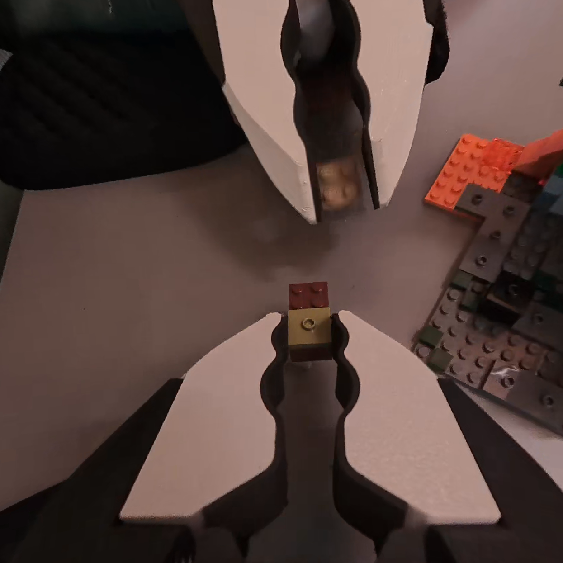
How far does the spot at (97, 394) lie from the point of view of this shot?
That's 18.2cm.
Not the pixel distance, the real one: how far is the spot at (366, 479) from the spot at (276, 136)?
It comes to 11.4cm.
Say the depth of the spot at (276, 136).
I'd say 13.7cm.
Camera-wise, the spot at (436, 503) or the spot at (501, 257), which is closer?
The spot at (436, 503) sits closer.
Which lies at the greater depth: the spot at (366, 479) or the spot at (562, 351)?
The spot at (562, 351) sits farther back.
How much distance separates the camera from the spot at (69, 555)?
Maybe 5.4cm.
